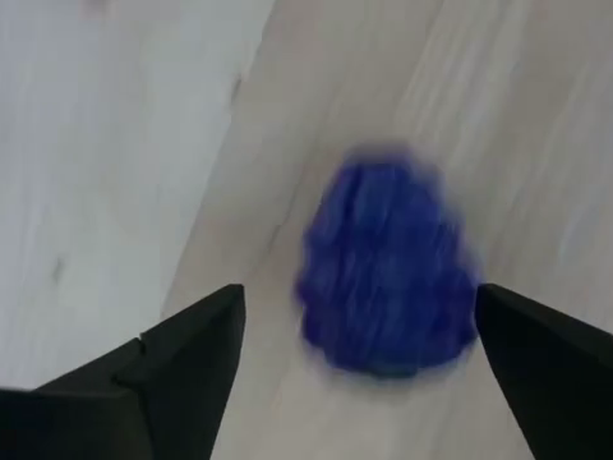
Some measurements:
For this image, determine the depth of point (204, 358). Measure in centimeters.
~8.0cm
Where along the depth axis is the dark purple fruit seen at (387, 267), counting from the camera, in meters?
~0.096m
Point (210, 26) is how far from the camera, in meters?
~0.129m
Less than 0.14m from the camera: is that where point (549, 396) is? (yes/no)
yes
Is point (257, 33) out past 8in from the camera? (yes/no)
no
